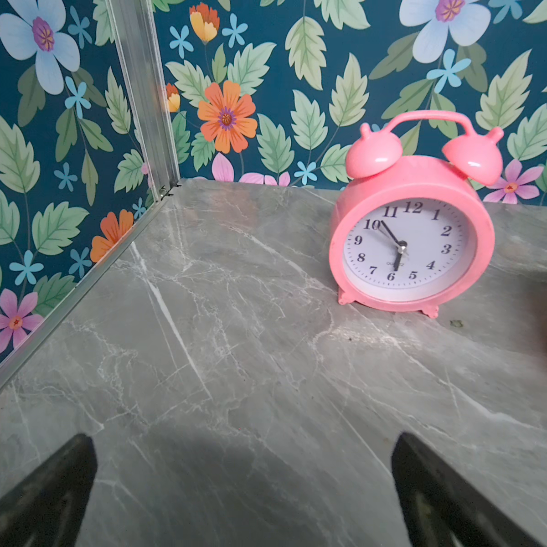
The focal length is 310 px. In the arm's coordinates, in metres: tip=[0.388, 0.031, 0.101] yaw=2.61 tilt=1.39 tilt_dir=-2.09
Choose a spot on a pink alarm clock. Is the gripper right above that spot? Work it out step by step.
Pink alarm clock: pixel (411, 237)
Going straight down, the gripper lands at: (255, 542)
Gap right in the picture ≈ 0.117 m
Gap up in the picture ≈ 0.145 m
Picture right, in the arm's axes = (cos(yaw), sin(yaw)) = (cos(2.61), sin(2.61)) = (-0.862, 0.507)
Picture up, in the arm's axes = (-sin(yaw), cos(yaw)) = (-0.507, -0.862)
Move = gap right * picture right + gap up * picture up = 0.117 * (-0.862, 0.507) + 0.145 * (-0.507, -0.862) = (-0.174, -0.066) m
New position = tip + move = (0.388, 0.031) + (-0.174, -0.066) = (0.214, -0.035) m
Distance to move = sqrt((-0.174)^2 + (-0.066)^2) = 0.186 m
Lined up (within 0.02 m)? 0.186 >= 0.02, so no
